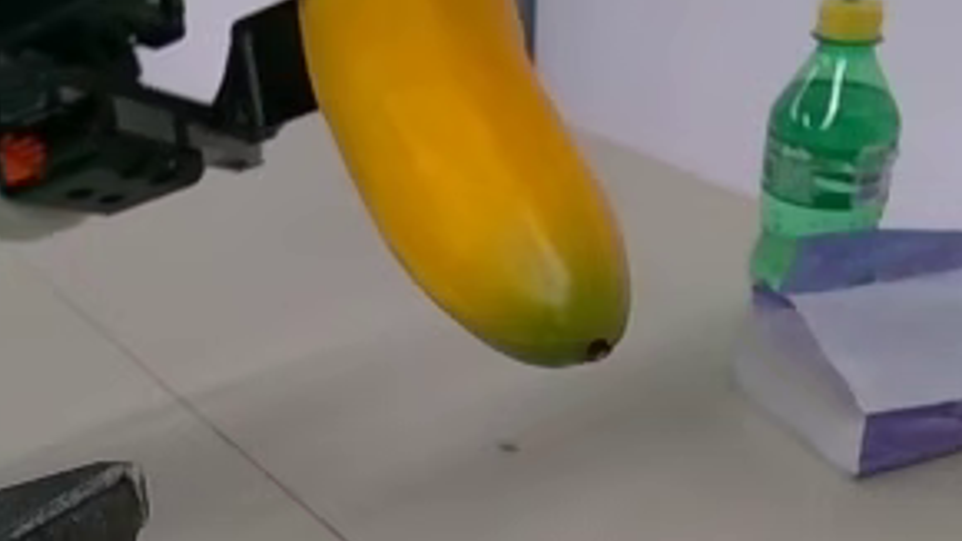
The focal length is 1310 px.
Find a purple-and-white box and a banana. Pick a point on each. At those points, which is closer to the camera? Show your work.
Purple-and-white box: at (907, 346), depth: about 55.6 cm
Banana: at (485, 204), depth: about 24.1 cm
Compare the depths: 24.1 < 55.6
Closer: banana
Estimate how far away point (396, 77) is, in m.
0.25
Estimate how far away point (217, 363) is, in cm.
64.0
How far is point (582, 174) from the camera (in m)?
0.25
